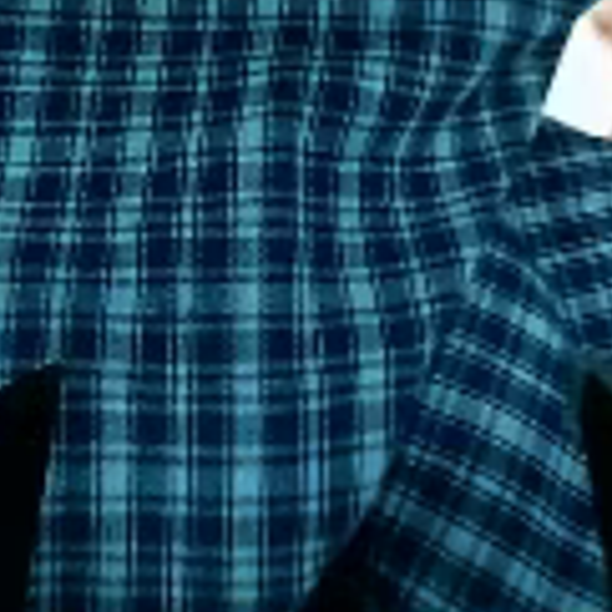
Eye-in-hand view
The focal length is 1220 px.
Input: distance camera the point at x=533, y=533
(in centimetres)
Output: 21.1 centimetres
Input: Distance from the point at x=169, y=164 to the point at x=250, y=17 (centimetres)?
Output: 3.1 centimetres
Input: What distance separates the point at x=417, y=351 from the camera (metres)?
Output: 0.206 metres
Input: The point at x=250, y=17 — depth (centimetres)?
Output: 21.5 centimetres
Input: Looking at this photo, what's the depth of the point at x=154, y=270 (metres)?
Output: 0.200 metres
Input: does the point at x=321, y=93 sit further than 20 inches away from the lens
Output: no
